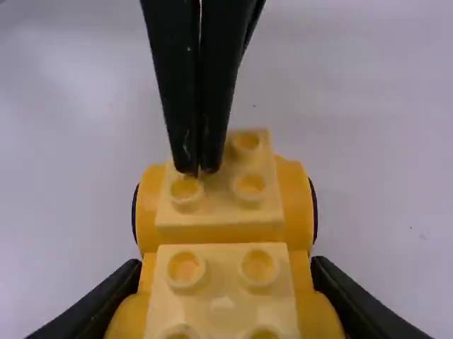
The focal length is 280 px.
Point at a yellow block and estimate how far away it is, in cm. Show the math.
Pixel: (219, 291)
Edges: (151, 290), (293, 290)
Size in pixels = 293 - 151 = 142 px
Physical size ~ 3.2 cm
Distance = focal length * physical size / size in pixels = 280 * 3.2 / 142 = 6.3 cm
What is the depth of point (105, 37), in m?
0.210
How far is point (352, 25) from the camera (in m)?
0.208
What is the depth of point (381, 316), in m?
0.057
